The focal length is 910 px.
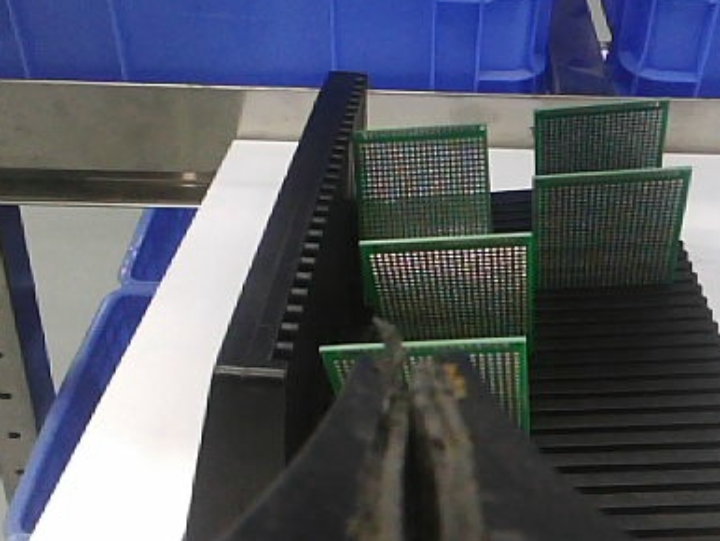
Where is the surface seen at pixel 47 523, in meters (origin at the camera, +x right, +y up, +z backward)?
(-0.109, -0.088, -0.336)

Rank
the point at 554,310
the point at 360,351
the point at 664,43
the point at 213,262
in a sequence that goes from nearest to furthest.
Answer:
the point at 360,351, the point at 554,310, the point at 213,262, the point at 664,43

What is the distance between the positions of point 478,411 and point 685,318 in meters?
0.296

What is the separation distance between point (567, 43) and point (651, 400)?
1.231 ft

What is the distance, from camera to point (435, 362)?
0.119 metres

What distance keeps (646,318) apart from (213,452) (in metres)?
0.198

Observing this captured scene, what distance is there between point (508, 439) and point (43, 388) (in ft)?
2.957

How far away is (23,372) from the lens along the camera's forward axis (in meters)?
0.894

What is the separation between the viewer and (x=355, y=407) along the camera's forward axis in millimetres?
108

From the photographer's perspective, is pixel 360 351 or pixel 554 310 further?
pixel 554 310

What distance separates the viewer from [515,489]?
0.280 feet

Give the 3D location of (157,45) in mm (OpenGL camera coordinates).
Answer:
(-130, 145, -589)

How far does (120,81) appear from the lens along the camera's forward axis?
0.607m

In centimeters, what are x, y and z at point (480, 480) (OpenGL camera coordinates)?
(1.1, -2.0, -8.7)

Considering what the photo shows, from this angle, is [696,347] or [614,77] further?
[614,77]

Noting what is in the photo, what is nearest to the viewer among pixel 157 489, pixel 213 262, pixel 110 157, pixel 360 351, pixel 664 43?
pixel 360 351

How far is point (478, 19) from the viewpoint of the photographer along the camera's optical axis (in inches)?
21.99

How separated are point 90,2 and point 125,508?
0.352 meters

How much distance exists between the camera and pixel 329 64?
0.589 metres

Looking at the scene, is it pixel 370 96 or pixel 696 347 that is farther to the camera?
pixel 370 96

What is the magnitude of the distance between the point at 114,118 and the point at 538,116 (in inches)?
12.51

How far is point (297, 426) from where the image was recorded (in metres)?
0.272

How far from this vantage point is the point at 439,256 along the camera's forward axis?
0.318m
